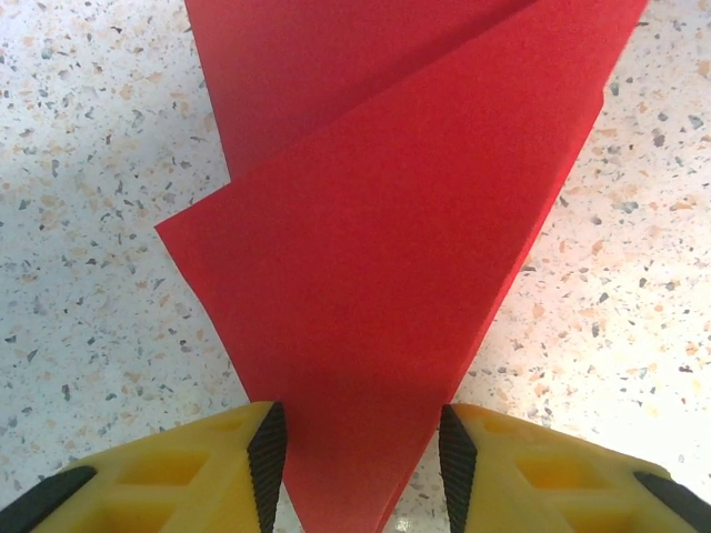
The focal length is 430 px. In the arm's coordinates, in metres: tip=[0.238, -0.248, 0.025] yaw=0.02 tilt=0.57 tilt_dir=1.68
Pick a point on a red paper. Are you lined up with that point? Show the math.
Red paper: at (351, 267)
Spot straight below the gripper: (364, 410)
Error right in the picture ~ -0.003 m
Error up in the picture ~ 0.035 m
Picture right, in the arm's axes = (cos(yaw), sin(yaw)) = (cos(0.02), sin(0.02)) = (1.000, 0.020)
Picture up, in the arm's axes = (-sin(yaw), cos(yaw)) = (-0.020, 1.000)
Move = error right * picture right + error up * picture up = -0.003 * (1.000, 0.020) + 0.035 * (-0.020, 1.000) = (-0.004, 0.035) m
Goal = tip + move = (0.238, -0.248) + (-0.004, 0.035) = (0.234, -0.213) m
Distance to move = sqrt((-0.004)**2 + 0.035**2) = 0.035 m
Lined up (within 0.02 m)? 0.035 >= 0.02, so no
